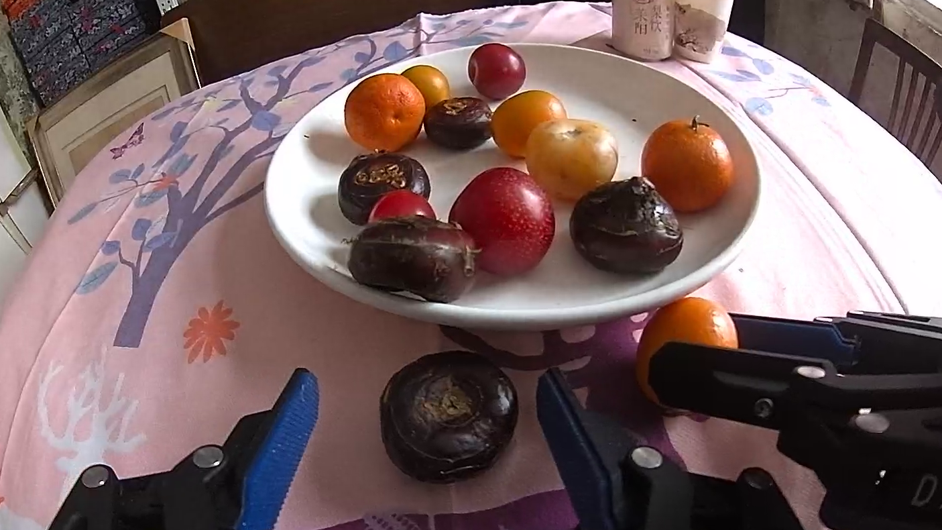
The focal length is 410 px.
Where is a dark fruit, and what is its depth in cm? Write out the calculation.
Pixel: (448, 411)
Edges: (380, 421), (518, 412)
Size in the image = √((518 - 380)² + (421 - 412)²) = 138 px
True size ≈ 4.0 cm
Distance = focal length · true size / size in the image = 410 · 4.0 / 138 = 11.9 cm
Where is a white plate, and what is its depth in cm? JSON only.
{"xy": [619, 93], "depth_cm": 24.3}
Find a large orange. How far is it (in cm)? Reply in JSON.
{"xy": [385, 105], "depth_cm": 21.1}
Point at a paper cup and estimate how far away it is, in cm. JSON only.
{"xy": [701, 3], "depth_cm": 26.1}
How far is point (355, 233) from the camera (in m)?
0.189
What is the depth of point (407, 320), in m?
0.163
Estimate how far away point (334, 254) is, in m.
0.169
